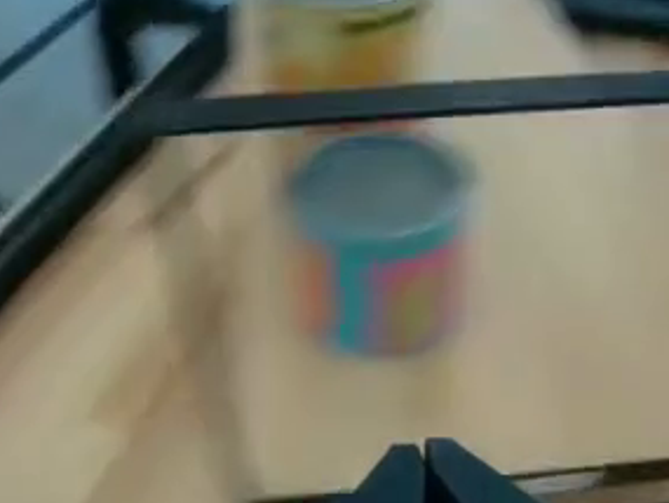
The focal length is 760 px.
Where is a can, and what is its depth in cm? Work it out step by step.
Location: (379, 184)
Edges: (299, 244), (461, 244)
Apparent size = 461 - 299 = 162 px
Actual size: about 5.5 cm
Depth = focal length * actual size / apparent size = 760 * 5.5 / 162 = 25.8 cm
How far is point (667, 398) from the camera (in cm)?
26.9
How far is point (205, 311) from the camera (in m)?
0.36
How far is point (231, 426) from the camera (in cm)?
26.7
